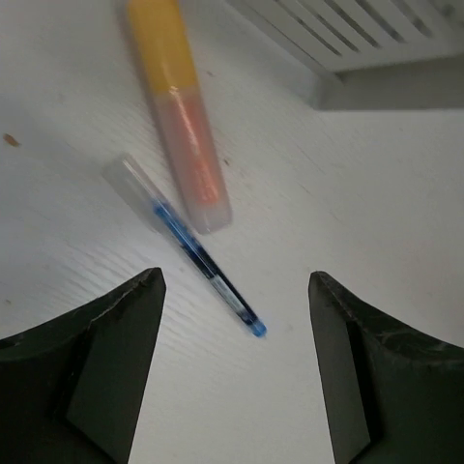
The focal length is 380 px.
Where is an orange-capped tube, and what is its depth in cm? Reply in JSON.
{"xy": [158, 28], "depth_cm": 16.8}
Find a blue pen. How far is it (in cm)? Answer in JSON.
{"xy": [126, 176], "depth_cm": 19.7}
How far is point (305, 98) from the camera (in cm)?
22.7
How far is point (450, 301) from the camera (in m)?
0.335
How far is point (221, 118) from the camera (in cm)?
21.0
